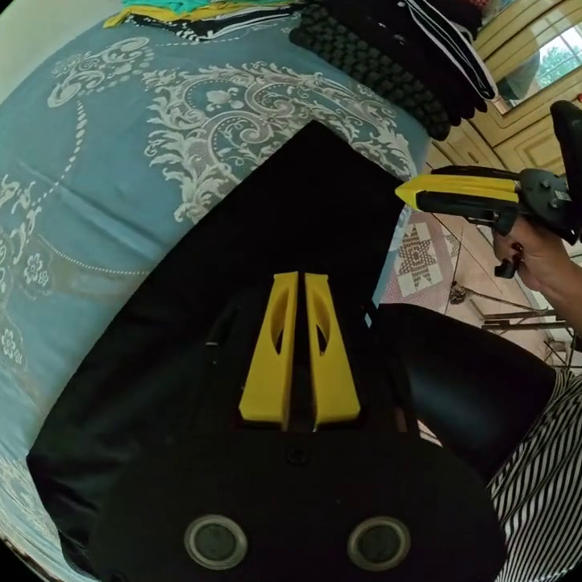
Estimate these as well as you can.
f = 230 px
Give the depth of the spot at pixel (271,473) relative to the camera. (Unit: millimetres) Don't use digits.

forty-four millimetres

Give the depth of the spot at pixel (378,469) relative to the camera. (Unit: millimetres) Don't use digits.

forty-four millimetres

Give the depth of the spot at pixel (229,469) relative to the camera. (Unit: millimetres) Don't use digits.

forty-five millimetres

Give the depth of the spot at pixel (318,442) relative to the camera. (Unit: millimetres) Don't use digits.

fifty millimetres

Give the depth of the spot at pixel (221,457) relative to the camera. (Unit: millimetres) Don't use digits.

forty-seven millimetres

